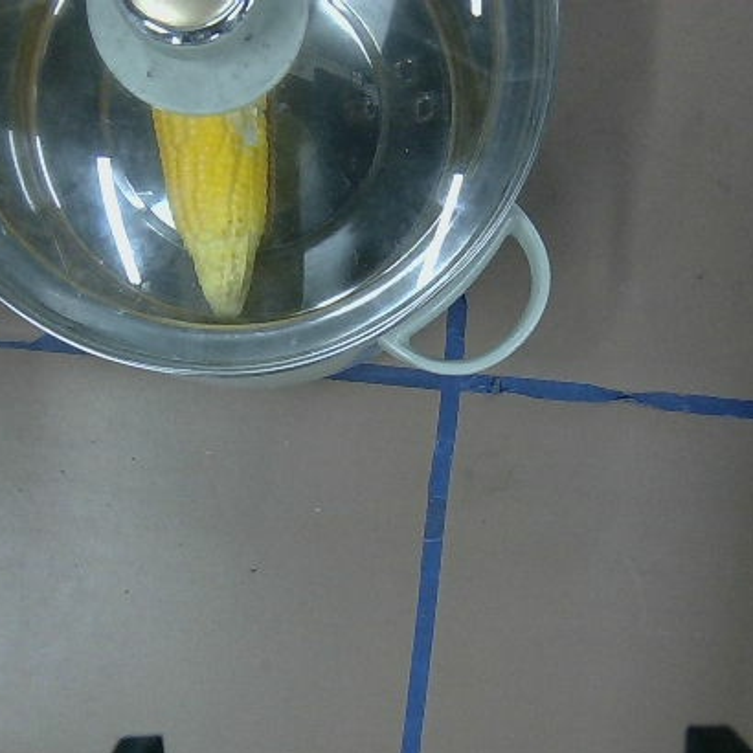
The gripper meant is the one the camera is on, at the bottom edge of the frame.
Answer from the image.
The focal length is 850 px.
Can you tell me the distance from the gripper's fingers to the lid at (329, 202)? (Unit: meters) Digits only. -> 0.298
